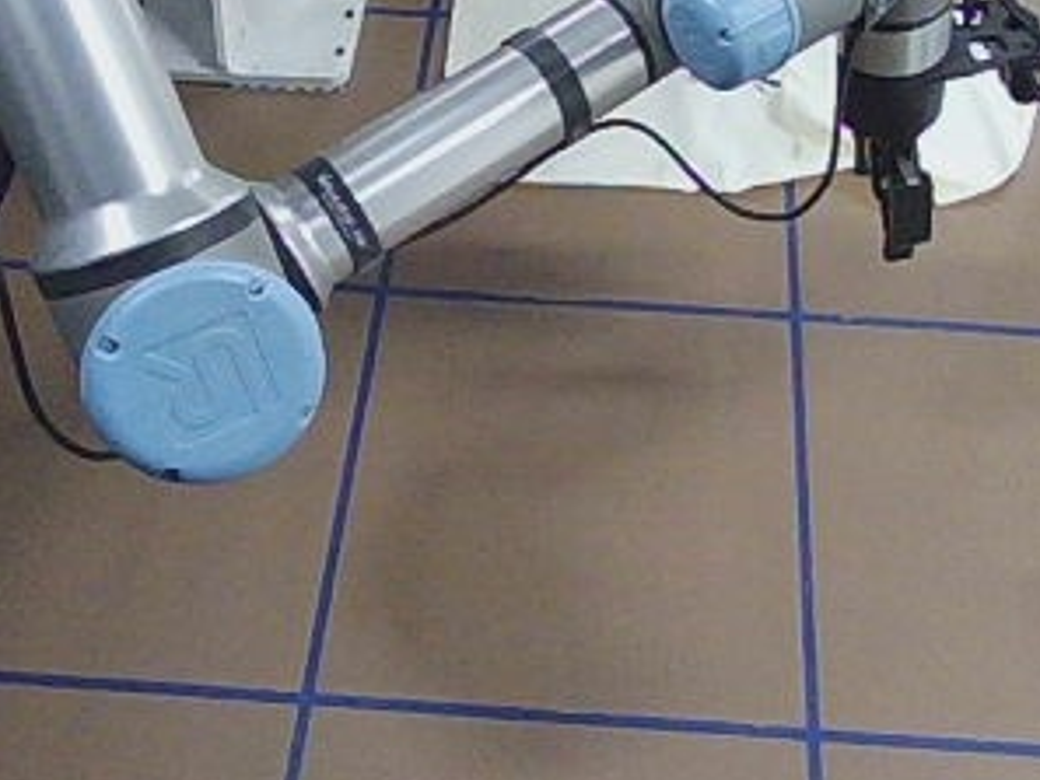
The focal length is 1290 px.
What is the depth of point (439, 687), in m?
1.025
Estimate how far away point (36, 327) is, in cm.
122.4
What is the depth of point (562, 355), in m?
1.214
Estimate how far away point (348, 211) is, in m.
0.797
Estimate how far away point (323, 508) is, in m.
1.118
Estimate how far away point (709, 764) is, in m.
0.993
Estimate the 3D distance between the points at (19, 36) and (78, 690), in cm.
61.6
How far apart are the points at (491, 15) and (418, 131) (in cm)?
69.8
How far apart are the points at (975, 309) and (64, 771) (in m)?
0.893
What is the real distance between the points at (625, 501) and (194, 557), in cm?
36.8
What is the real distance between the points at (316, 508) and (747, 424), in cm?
38.9
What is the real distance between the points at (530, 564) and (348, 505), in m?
0.168
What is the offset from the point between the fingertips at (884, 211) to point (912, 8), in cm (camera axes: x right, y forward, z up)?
-3.5, -20.5, 10.6
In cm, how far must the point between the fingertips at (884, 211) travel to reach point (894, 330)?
24.9
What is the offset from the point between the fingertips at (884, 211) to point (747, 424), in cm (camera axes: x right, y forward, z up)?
-8.3, 15.9, -17.7
